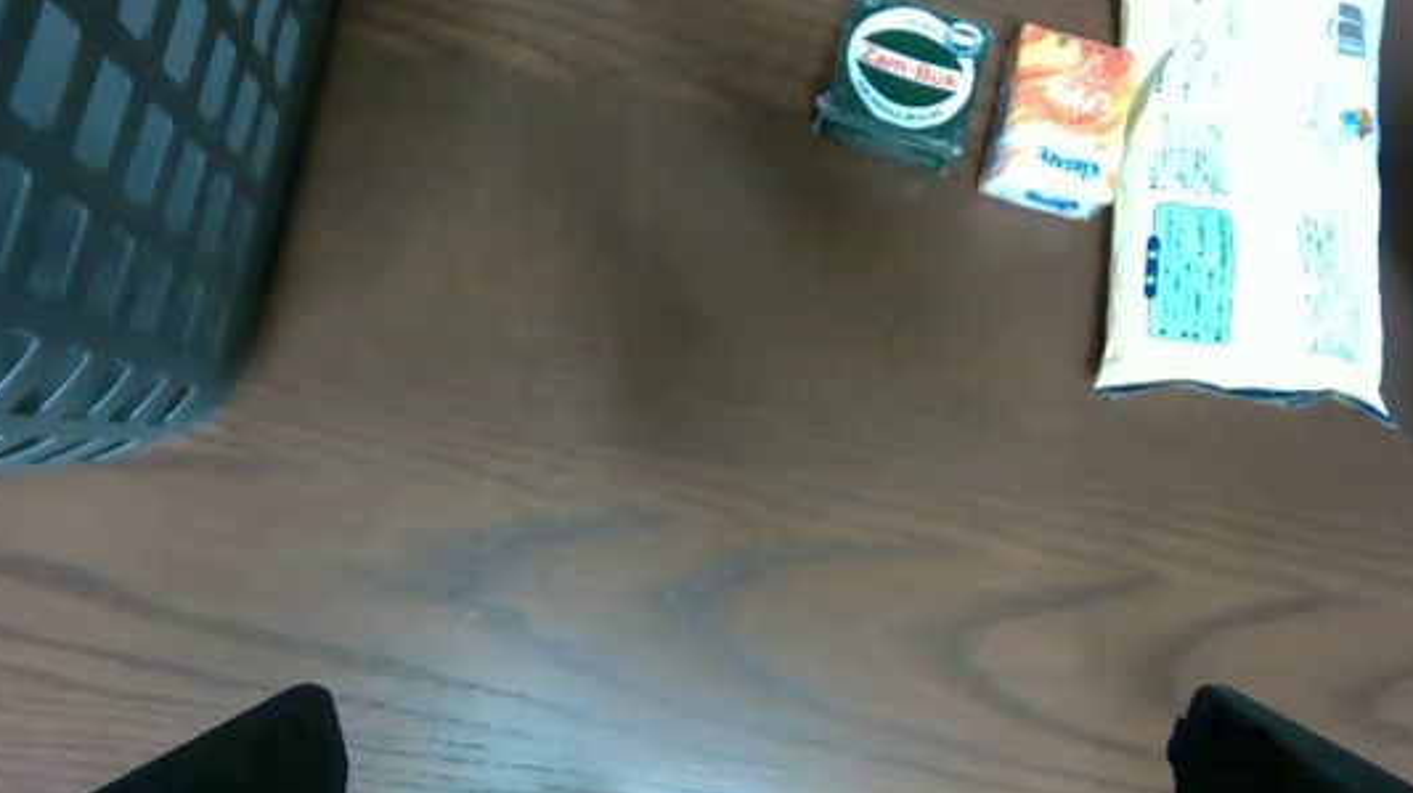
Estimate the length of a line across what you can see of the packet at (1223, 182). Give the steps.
Physical span: about 11.6 cm
Edges: (1119, 177), (1379, 190)
Span in the image = sqrt((1379 - 1119)^2 + (190 - 177)^2) = 260 px
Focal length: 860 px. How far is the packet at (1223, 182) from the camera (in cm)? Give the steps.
Depth = focal length * physical span / span in the image = 860 * 11.6 / 260 = 38.4 cm
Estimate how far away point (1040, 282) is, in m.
0.38
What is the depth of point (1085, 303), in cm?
38.5
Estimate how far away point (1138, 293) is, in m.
0.36
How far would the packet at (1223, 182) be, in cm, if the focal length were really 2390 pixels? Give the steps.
Depth = focal length * physical span / span in the image = 2390 * 11.6 / 260 = 106.6 cm
